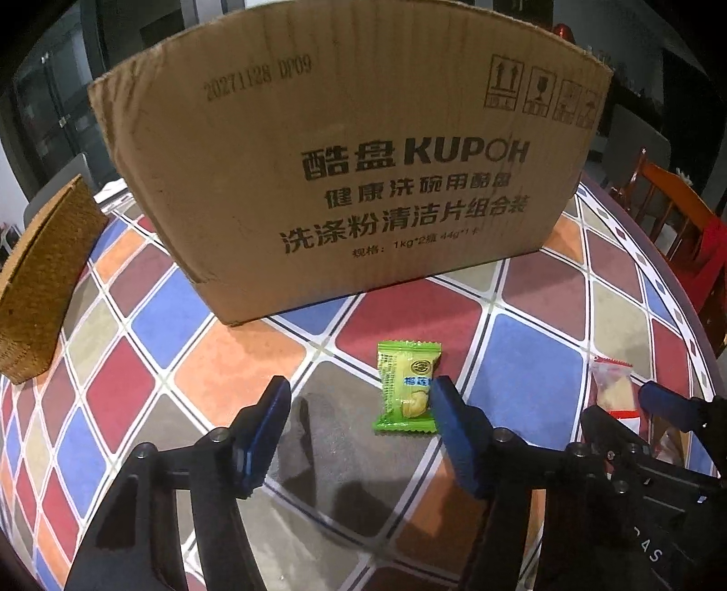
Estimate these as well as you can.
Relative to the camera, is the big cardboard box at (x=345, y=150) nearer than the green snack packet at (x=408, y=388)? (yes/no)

Yes.

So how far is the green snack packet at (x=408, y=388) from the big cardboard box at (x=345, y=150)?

About 10.0 cm.

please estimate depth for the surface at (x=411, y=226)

About 12.6 cm.

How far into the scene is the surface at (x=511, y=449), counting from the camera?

About 6.6 cm.

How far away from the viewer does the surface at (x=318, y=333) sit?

About 15.2 cm.

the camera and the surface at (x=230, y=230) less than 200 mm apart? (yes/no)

Yes.

